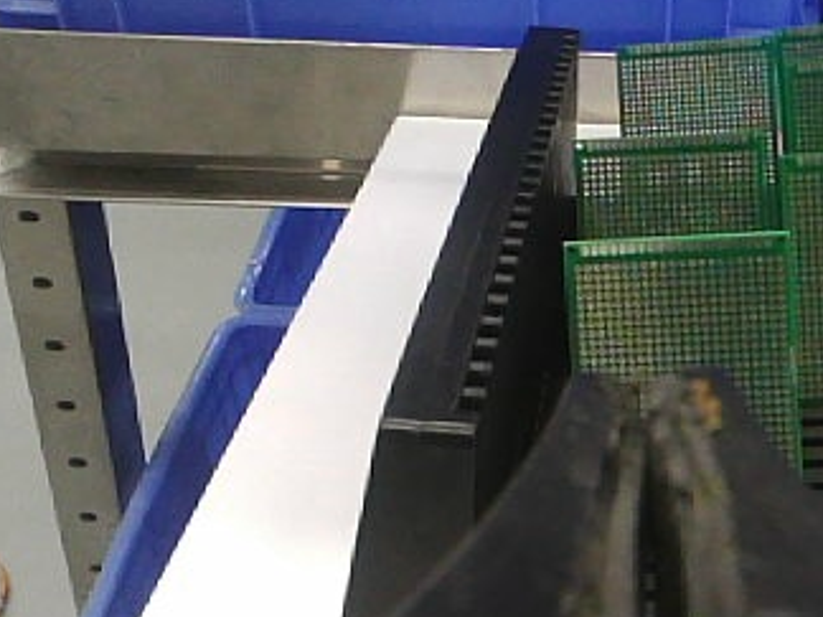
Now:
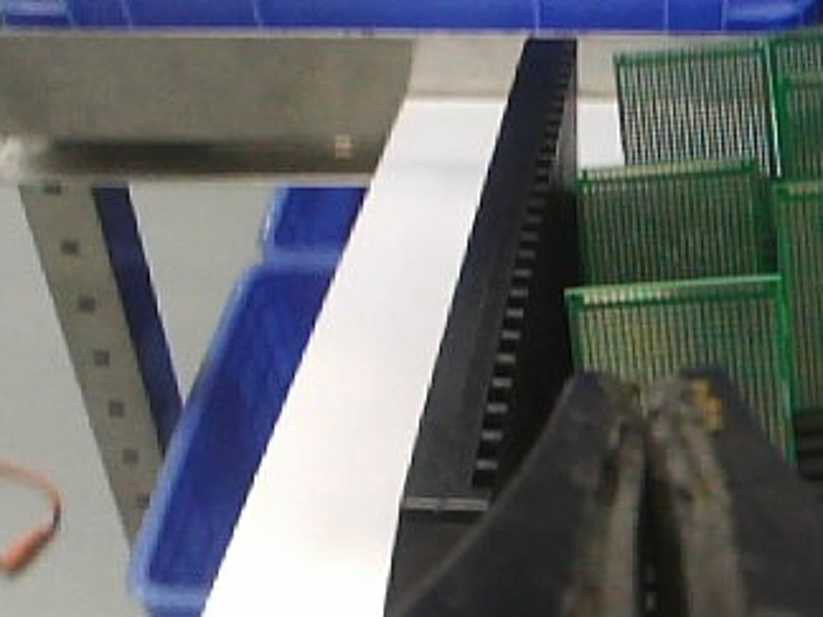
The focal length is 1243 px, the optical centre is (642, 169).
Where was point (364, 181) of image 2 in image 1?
[349, 202]
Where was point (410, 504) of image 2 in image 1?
[388, 425]
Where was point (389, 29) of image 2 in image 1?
[386, 43]
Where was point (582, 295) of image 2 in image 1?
[581, 248]
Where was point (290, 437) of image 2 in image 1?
[259, 420]
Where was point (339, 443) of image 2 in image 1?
[310, 426]
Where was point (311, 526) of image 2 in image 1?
[275, 506]
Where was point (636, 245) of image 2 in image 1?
[635, 221]
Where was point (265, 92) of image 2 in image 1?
[253, 103]
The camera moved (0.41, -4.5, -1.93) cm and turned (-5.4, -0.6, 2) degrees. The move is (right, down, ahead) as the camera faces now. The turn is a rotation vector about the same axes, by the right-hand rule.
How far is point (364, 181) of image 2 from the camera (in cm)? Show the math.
Same point in image 1: (349, 202)
Lens distortion: small
Corrected for the turn = (349, 202) rotated by (5.4, 0.6, -2) degrees = (362, 95)
Parallax in y = 95 - 181 = -86 px
Pixels from centre = 95 - 169 = -74 px
Depth = (focal length × move down - pixels from centre × move ahead) / parallax = (1243 × (-4.5) - (-74) × (-1.93)) / (-86) = (-5593.5 - 142.82) / (-86) = -5736.32 / (-86) = 66.7 cm
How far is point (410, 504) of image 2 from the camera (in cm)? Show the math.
Same point in image 1: (388, 425)
Lens distortion: small
Corrected for the turn = (388, 425) rotated by (5.4, 0.6, -2) degrees = (412, 313)
Parallax in y = 313 - 504 = -191 px
Pixels from centre = 313 - 169 = 144 px
Depth = (focal length × move down - pixels from centre × move ahead) / parallax = (1243 × (-4.5) - 144 × (-1.93)) / (-191) = (-5593.5 - (-277.92)) / (-191) = -5315.58 / (-191) = 27.8 cm
